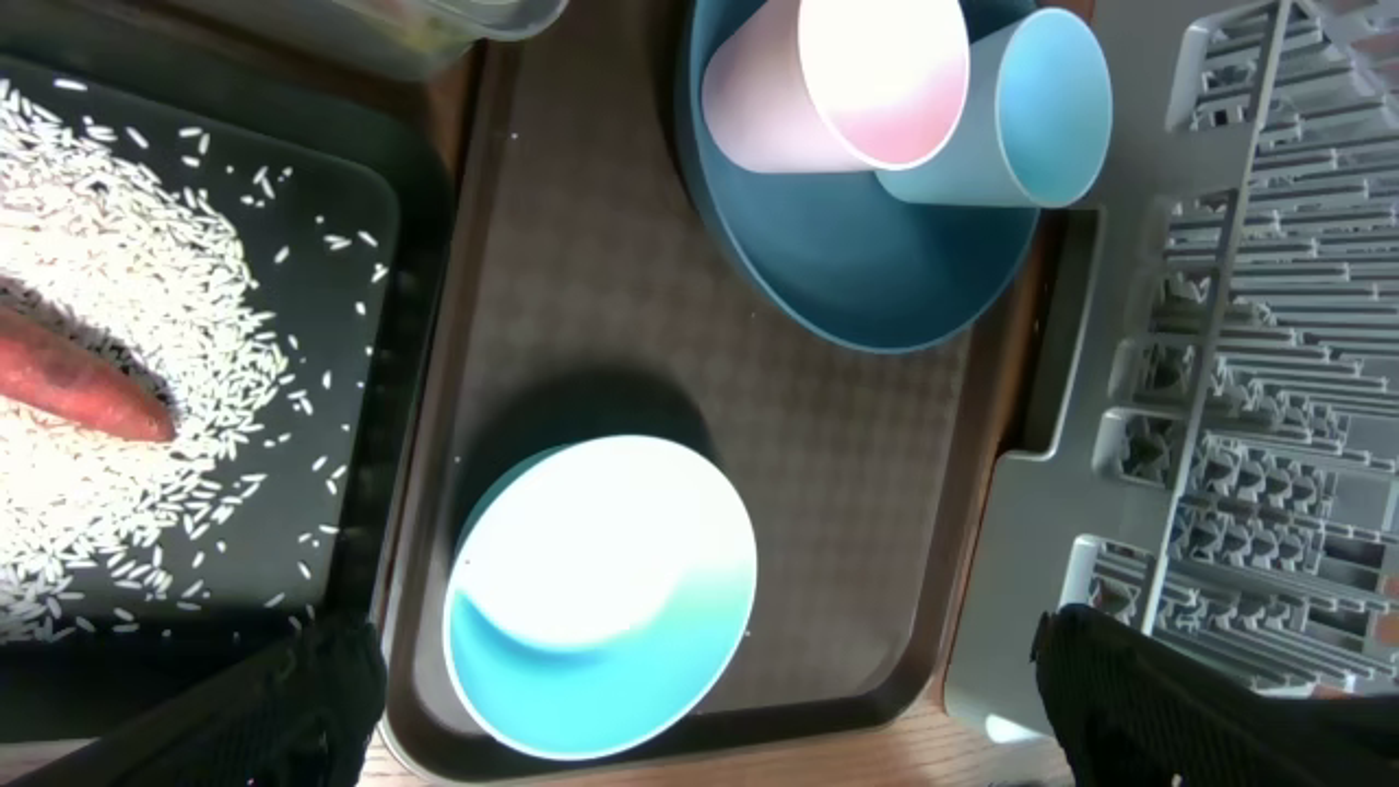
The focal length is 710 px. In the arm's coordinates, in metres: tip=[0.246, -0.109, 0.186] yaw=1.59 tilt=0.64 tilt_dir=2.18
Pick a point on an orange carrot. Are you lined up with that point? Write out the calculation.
Orange carrot: pixel (55, 379)
Going straight down, the gripper lands at: (426, 432)
Gap right in the picture ~ -0.097 m
Gap up in the picture ~ 0.024 m
Picture right, in the arm's axes = (cos(yaw), sin(yaw)) = (cos(1.59), sin(1.59)) = (-0.019, 1.000)
Picture up, in the arm's axes = (-sin(yaw), cos(yaw)) = (-1.000, -0.019)
Move = gap right * picture right + gap up * picture up = -0.097 * (-0.019, 1.000) + 0.024 * (-1.000, -0.019) = (-0.022, -0.097) m
Target = tip + move = (0.246, -0.109) + (-0.022, -0.097) = (0.224, -0.206) m
Length of the move = sqrt((-0.022)**2 + (-0.097)**2) = 0.099 m
Lined up (within 0.02 m)? 0.099 >= 0.02, so no
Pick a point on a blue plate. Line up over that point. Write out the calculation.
Blue plate: pixel (882, 269)
Going straight down, the gripper lands at: (426, 432)
Gap right in the picture ~ 0.212 m
Gap up in the picture ~ 0.065 m
Picture right, in the arm's axes = (cos(yaw), sin(yaw)) = (cos(1.59), sin(1.59)) = (-0.019, 1.000)
Picture up, in the arm's axes = (-sin(yaw), cos(yaw)) = (-1.000, -0.019)
Move = gap right * picture right + gap up * picture up = 0.212 * (-0.019, 1.000) + 0.065 * (-1.000, -0.019) = (-0.069, 0.211) m
Target = tip + move = (0.246, -0.109) + (-0.069, 0.211) = (0.177, 0.102) m
Length of the move = sqrt((-0.069)**2 + 0.211**2) = 0.222 m
Lined up before the move (within 0.02 m)? 0.222 >= 0.02, so no
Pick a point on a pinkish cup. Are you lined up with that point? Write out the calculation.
Pinkish cup: pixel (838, 73)
Going straight down, the gripper lands at: (426, 432)
Gap right in the picture ~ 0.140 m
Gap up in the picture ~ 0.133 m
Picture right, in the arm's axes = (cos(yaw), sin(yaw)) = (cos(1.59), sin(1.59)) = (-0.019, 1.000)
Picture up, in the arm's axes = (-sin(yaw), cos(yaw)) = (-1.000, -0.019)
Move = gap right * picture right + gap up * picture up = 0.140 * (-0.019, 1.000) + 0.133 * (-1.000, -0.019) = (-0.136, 0.137) m
Target = tip + move = (0.246, -0.109) + (-0.136, 0.137) = (0.110, 0.028) m
Length of the move = sqrt((-0.136)**2 + 0.137**2) = 0.193 m
Lined up (within 0.02 m)? 0.193 >= 0.02, so no
